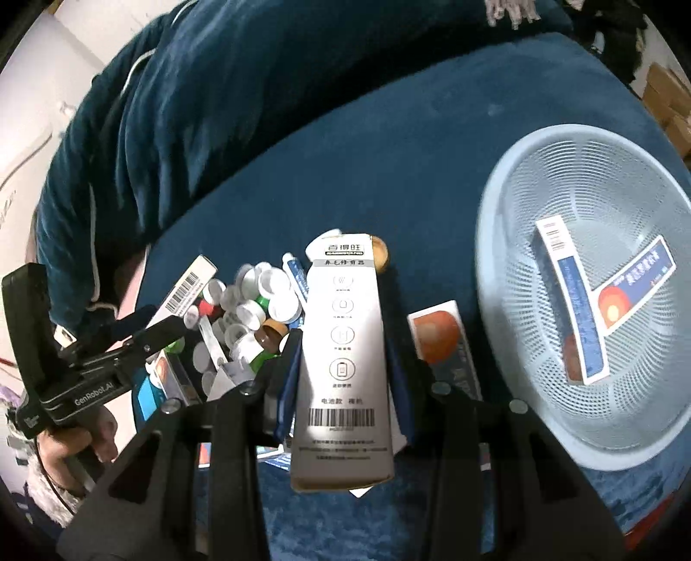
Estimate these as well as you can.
How much more depth does the surface at (216, 96) have than the surface at (407, 267)? Use a full sentence.

Measured from the camera, the surface at (216, 96) sits behind the surface at (407, 267) by 5.0 cm.

Measure how far the surface at (543, 232) and the surface at (388, 490) are from each other. Use a full sentence.

The distance separating the surface at (543, 232) and the surface at (388, 490) is roughly 23.0 cm.

What's the length of the vector from the surface at (283, 195) to the surface at (407, 267)? Use a full sentence.

As the crow flies, the surface at (283, 195) to the surface at (407, 267) is 19.5 cm.

Find how much deeper the surface at (415, 186) is than the surface at (315, 393) in this image. Use a full sentence.

The depth offset of the surface at (415, 186) relative to the surface at (315, 393) is 17.6 cm.

Could you figure out which of the surface at (543, 232) and the surface at (283, 195) is farther away? Use a full sentence.

When the surface at (543, 232) and the surface at (283, 195) are compared by camera distance, the farther is the surface at (283, 195).

The surface at (388, 490) — depth? Use a full sentence.

From where the picture was taken, the surface at (388, 490) is about 16.5 cm away.

The surface at (315, 393) and the surface at (415, 186): distance? Use a full sentence.

Measured in 3D, the distance from the surface at (315, 393) to the surface at (415, 186) is 24.0 cm.

